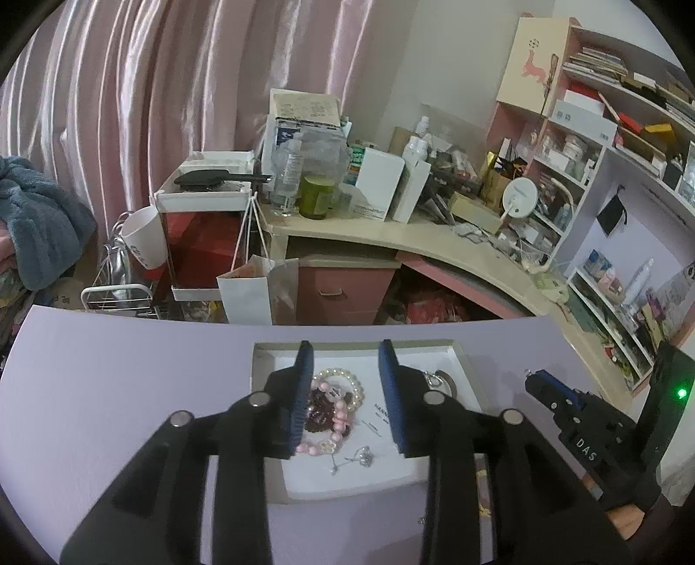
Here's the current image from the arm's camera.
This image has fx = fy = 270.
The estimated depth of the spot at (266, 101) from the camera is 26.7 inches.
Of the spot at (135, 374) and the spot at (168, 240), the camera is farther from the spot at (168, 240).
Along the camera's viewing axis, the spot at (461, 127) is 34.9 inches out.
